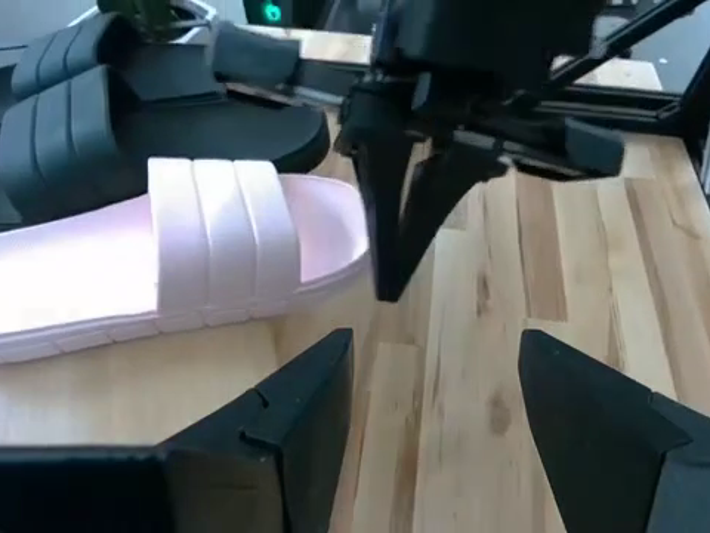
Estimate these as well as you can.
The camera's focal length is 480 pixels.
Operator: Which way could the pink slide slide in the image and risk hitting the matte black slide sandal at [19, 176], left or right?
Robot: left
Operator: To move the pink slide away from the middle of the image, do I slide it left or right?
Robot: left
Operator: If the camera swivels sideways, in which direction, left or right, is the matte black slide sandal lost before it is ever centred?
Robot: right
